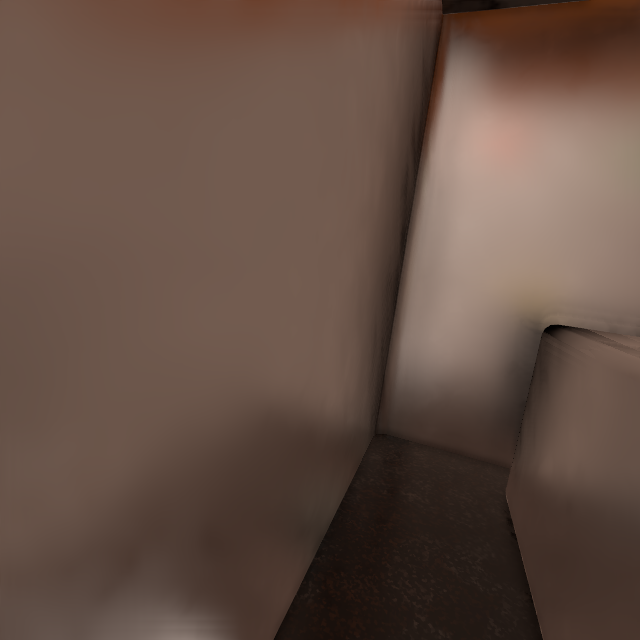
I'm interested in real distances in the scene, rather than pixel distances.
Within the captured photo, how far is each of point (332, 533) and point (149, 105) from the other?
56.7 centimetres

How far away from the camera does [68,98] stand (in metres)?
0.098

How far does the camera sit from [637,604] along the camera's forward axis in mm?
252

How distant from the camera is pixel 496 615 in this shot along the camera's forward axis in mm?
430

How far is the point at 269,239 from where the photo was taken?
8.50 inches

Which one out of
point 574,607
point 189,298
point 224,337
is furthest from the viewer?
point 574,607

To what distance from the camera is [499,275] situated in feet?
2.466

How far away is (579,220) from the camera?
2.277 feet

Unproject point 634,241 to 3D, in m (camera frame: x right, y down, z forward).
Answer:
(0.591, -0.148, 0.668)

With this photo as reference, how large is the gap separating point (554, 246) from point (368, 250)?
0.478 m

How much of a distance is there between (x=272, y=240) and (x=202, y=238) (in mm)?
66

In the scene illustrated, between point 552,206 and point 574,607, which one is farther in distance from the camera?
point 552,206

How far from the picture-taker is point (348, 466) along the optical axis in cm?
60.7

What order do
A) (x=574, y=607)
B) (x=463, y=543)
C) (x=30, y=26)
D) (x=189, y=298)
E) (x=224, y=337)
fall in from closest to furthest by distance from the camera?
(x=30, y=26)
(x=189, y=298)
(x=224, y=337)
(x=574, y=607)
(x=463, y=543)

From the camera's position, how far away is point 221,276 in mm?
177

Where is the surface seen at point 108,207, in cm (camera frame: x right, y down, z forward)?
(-6.8, -3.6, 11.4)

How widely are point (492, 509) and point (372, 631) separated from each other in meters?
0.347

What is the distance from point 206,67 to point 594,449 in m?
0.448

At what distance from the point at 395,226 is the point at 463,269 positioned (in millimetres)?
236

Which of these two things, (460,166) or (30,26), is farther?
(460,166)

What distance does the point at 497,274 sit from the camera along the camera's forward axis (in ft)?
2.470

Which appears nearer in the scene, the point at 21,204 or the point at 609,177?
the point at 21,204

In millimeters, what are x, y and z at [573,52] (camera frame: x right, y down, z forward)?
(478, -504, 670)
